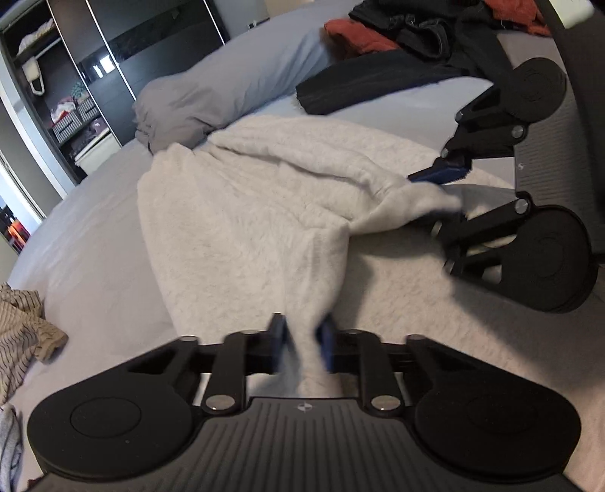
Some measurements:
> what depth is the surface at (461, 248) at
134 mm.
> Would the surface at (422, 252) be farther from the viewpoint than the surface at (455, 242)?
Yes.
> distance from camera to the surface at (495, 113)?
113 mm.
> the depth at the surface at (393, 337)?
152 mm.
